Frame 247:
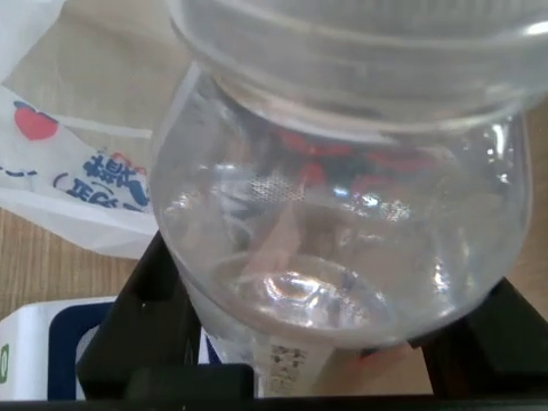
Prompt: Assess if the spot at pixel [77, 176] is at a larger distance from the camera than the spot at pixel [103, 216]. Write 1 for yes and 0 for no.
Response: 1

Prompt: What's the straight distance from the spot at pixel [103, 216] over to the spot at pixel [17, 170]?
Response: approximately 5.0 centimetres

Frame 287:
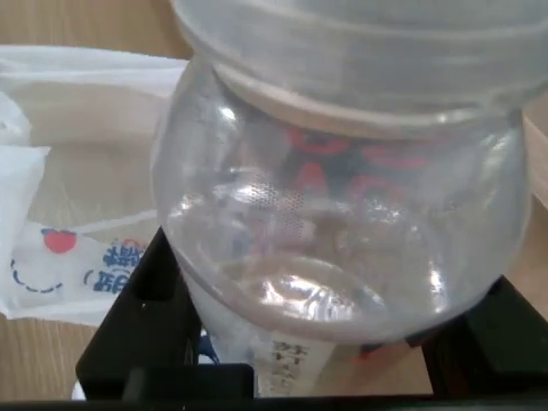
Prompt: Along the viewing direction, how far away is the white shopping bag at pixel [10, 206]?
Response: approximately 25.8 centimetres

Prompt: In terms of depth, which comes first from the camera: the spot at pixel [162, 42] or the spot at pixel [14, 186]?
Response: the spot at pixel [14, 186]

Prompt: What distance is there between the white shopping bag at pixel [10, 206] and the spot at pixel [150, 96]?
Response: approximately 15.0 centimetres

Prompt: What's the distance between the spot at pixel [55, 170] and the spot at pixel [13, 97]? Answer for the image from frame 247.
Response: approximately 6.2 centimetres

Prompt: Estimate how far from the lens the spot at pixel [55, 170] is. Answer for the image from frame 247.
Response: approximately 26.0 centimetres

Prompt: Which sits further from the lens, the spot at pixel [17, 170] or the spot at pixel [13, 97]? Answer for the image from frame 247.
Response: the spot at pixel [13, 97]

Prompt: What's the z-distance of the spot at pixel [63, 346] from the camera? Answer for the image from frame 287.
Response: approximately 30.3 centimetres

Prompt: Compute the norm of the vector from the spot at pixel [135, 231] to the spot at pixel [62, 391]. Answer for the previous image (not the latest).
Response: approximately 9.6 centimetres

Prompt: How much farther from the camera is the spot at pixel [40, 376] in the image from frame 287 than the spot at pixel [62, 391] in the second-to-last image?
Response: 8.8 centimetres

